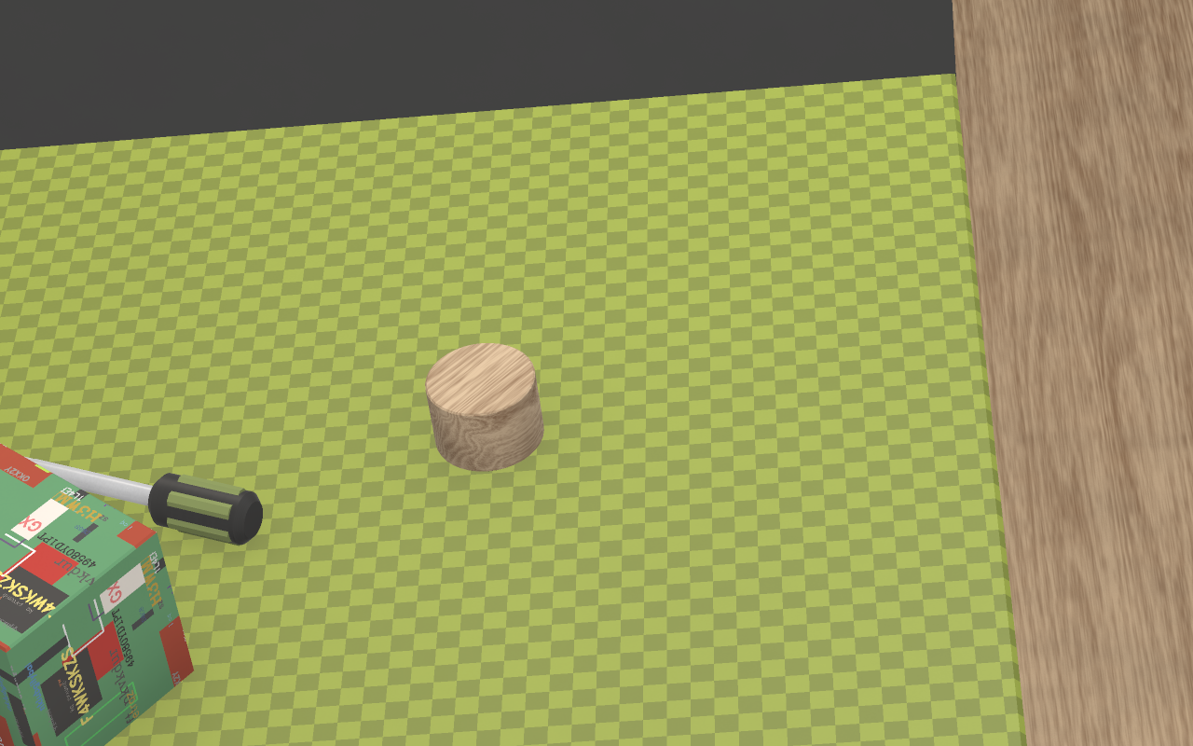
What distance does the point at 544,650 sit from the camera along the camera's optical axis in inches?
47.01

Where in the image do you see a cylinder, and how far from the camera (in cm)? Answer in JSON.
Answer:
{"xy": [485, 407], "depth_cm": 125.2}

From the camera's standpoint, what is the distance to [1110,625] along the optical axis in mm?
2328

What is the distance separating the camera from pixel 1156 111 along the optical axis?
9.046 ft

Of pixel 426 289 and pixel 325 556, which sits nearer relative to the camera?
pixel 325 556

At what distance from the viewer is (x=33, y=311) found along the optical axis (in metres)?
1.372

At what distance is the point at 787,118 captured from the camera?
4.636ft

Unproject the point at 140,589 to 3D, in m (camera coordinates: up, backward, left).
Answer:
(-0.074, -1.166, 0.156)

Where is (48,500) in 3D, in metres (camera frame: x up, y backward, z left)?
(-0.044, -1.179, 0.189)

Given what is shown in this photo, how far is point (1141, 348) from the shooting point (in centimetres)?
254.1

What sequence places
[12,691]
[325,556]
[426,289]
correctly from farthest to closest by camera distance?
[426,289] > [325,556] > [12,691]

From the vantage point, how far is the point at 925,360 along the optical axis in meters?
1.288

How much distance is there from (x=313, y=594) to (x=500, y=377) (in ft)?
0.356

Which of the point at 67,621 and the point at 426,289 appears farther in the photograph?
the point at 426,289

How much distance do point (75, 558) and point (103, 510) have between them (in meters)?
0.024

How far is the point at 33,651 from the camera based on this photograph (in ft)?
3.723

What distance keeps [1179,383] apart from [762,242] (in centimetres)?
121.0
